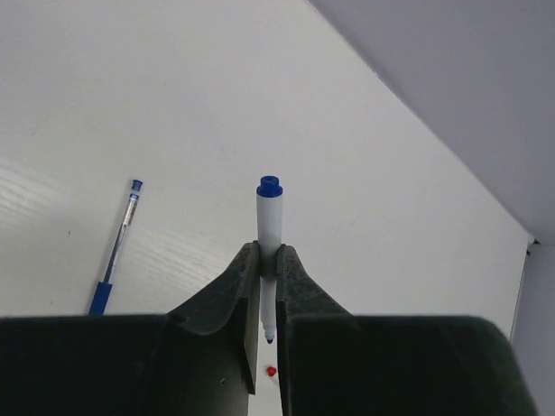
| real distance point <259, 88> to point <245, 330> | 31.9 cm |
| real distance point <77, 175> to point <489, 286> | 63.4 cm |
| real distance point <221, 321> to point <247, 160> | 28.9 cm |
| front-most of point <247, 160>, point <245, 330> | point <245, 330> |
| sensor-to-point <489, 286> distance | 59.7 cm |
